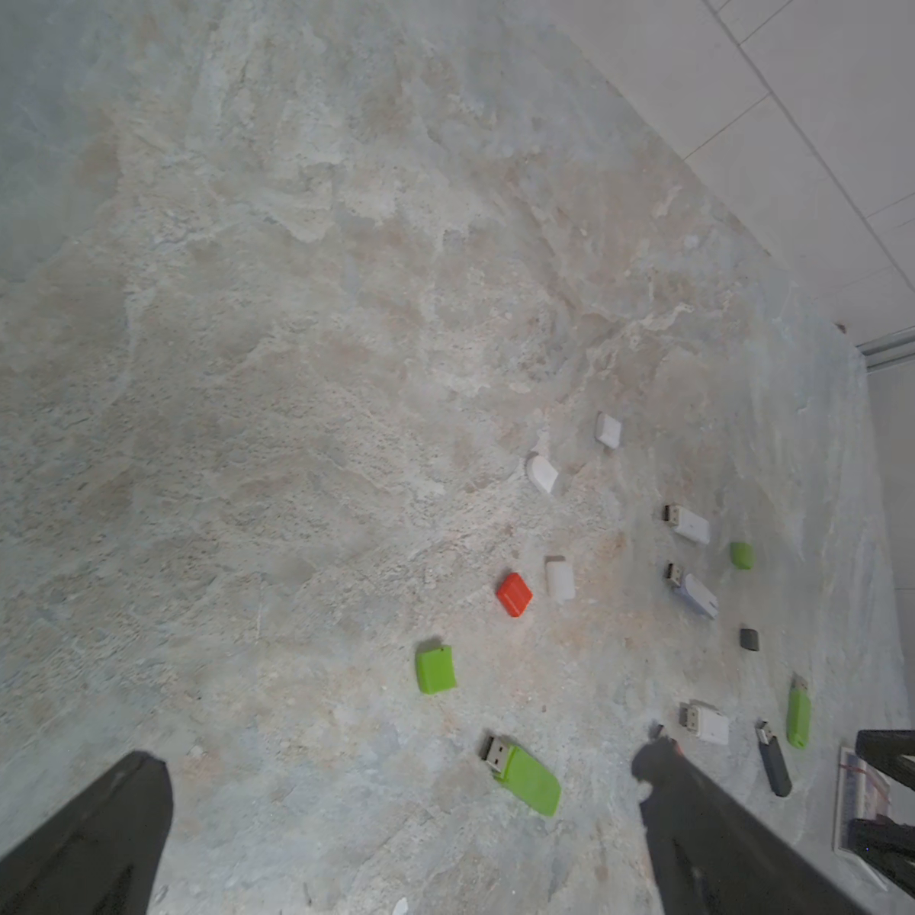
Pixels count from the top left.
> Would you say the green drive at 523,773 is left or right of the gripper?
right
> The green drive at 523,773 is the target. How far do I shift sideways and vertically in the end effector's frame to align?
right: 5.8 cm, down: 14.7 cm
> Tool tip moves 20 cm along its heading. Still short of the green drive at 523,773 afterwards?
nope
